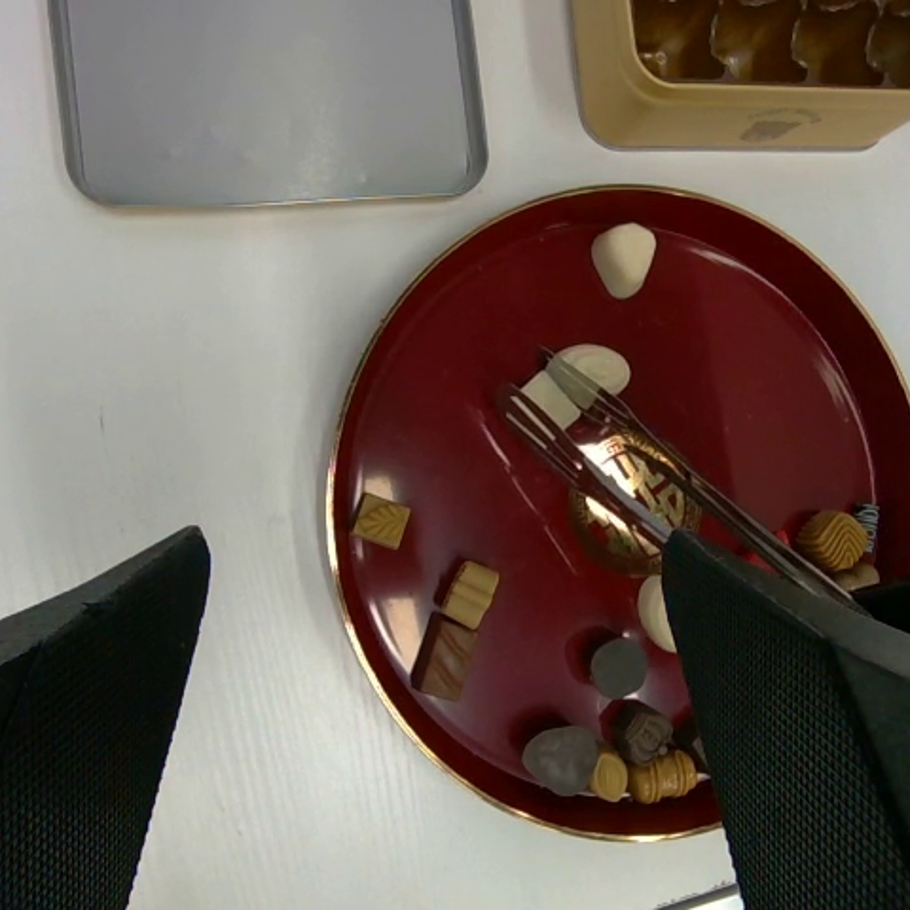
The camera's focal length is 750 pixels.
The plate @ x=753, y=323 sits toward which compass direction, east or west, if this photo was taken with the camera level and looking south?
west
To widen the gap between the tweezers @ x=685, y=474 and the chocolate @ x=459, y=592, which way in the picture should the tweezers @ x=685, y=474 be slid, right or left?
right
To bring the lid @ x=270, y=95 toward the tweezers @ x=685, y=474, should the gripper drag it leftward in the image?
no
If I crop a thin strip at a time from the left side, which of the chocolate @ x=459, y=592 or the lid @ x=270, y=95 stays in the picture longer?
the chocolate
